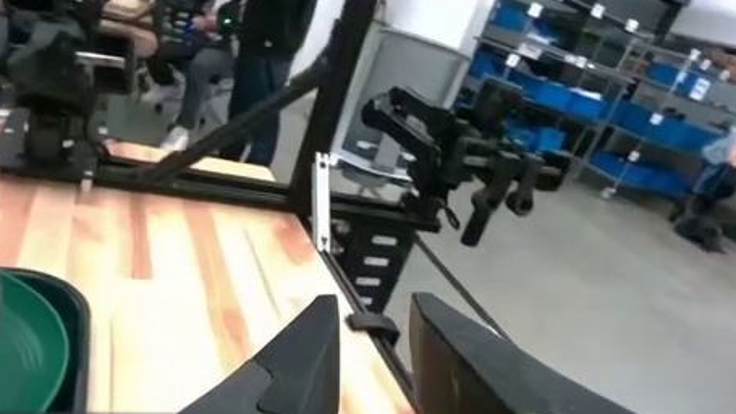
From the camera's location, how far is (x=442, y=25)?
11.088 feet

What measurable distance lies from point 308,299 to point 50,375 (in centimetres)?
31.4

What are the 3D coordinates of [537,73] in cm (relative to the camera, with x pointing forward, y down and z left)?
(596.2, -146.7, -185.9)

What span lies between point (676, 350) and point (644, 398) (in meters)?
0.892

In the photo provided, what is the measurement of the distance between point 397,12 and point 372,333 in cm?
285.1

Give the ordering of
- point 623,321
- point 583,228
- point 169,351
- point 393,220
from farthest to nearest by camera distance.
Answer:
point 583,228 > point 623,321 > point 393,220 > point 169,351

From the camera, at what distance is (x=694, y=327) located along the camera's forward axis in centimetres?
387.9

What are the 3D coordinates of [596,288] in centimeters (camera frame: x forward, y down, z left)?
(393.1, 60.2, -166.4)

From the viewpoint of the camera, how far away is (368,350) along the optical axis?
0.572m

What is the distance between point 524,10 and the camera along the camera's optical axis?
18.671 feet

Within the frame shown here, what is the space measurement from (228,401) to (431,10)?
11.412 feet

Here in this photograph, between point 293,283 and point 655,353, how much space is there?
3.270 m

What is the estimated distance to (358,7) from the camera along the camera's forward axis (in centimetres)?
77.0

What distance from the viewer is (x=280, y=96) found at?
2.569 feet

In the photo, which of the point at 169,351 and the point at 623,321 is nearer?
the point at 169,351

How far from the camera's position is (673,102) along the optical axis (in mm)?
6279

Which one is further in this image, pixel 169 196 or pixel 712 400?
pixel 712 400

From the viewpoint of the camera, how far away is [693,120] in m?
6.276

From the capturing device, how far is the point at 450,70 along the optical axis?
296.2 centimetres

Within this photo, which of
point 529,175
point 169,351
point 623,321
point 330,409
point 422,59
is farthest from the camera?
point 623,321

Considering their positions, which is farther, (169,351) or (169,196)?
(169,196)

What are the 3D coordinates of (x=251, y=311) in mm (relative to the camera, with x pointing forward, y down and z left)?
(568, 115, 129)

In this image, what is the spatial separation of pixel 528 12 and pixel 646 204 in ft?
10.432
